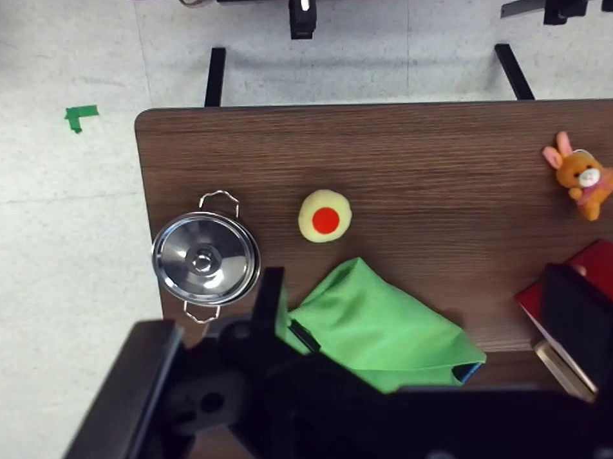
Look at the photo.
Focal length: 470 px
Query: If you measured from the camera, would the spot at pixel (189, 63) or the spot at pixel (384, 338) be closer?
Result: spot at pixel (384, 338)
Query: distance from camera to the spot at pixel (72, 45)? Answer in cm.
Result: 106.2
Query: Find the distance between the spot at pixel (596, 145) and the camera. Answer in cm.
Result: 45.2
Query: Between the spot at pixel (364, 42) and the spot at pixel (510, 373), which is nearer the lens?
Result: spot at pixel (510, 373)
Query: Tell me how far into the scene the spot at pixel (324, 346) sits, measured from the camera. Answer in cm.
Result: 51.3
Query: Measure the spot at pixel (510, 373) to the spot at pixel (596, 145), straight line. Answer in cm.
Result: 27.5
